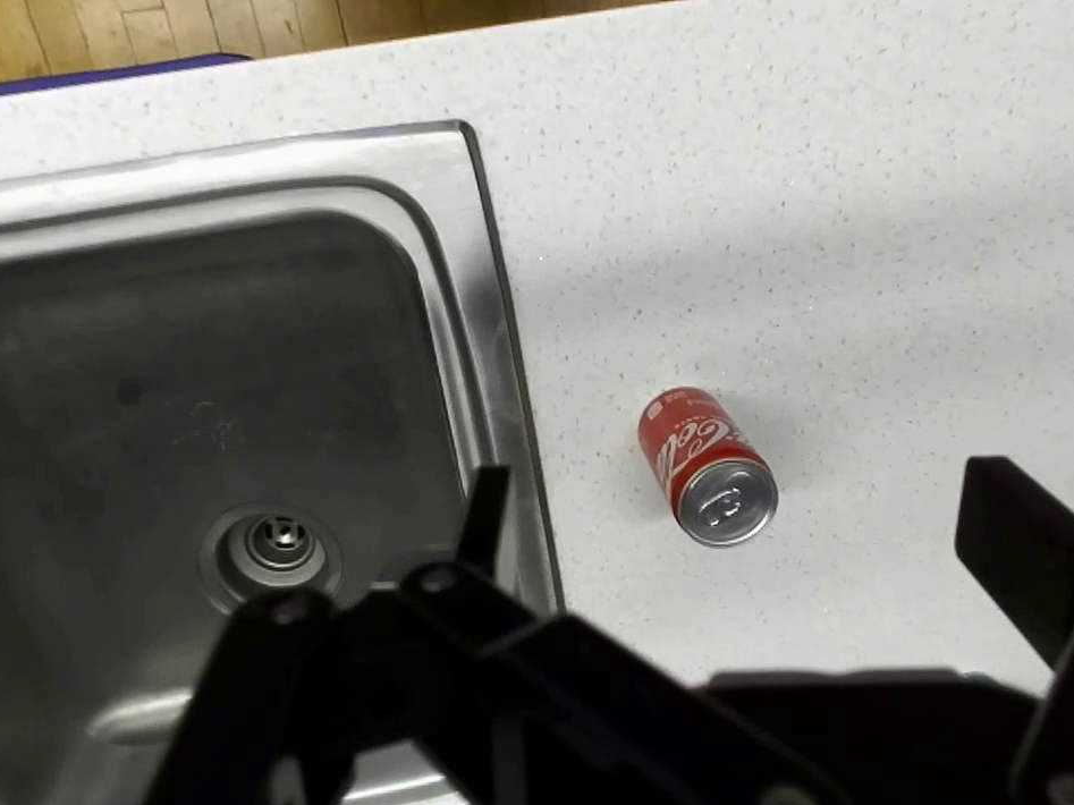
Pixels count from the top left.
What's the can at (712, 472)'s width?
5.3 cm or so.
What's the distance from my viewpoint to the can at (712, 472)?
The depth is 42.7 cm.
